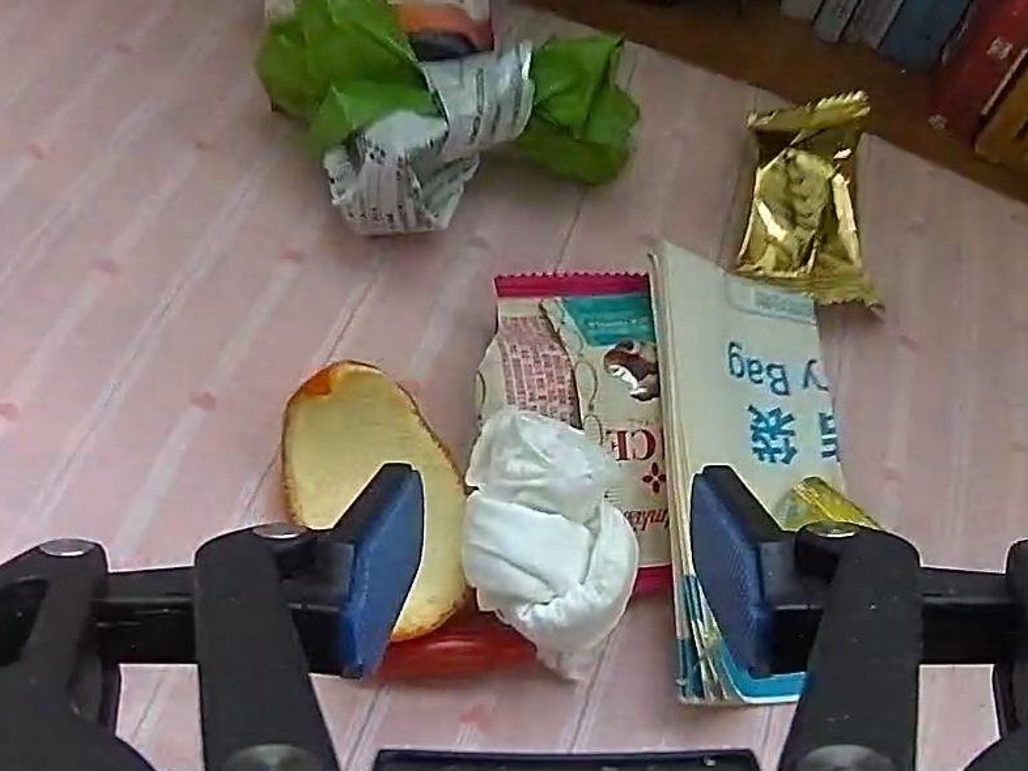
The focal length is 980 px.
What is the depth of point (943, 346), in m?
0.29
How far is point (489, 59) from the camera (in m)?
0.27
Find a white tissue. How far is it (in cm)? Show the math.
Position in the image: (546, 550)
Opposite edges: (464, 537), (636, 549)
Apparent span = √((636 - 464)² + (549 - 537)²) = 172 px
Actual span ≈ 3.6 cm
Distance = focal length · actual span / apparent span = 980 · 3.6 / 172 = 20.5 cm
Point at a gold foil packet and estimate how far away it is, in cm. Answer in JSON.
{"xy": [801, 214], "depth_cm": 28.7}
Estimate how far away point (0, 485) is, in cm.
19.8
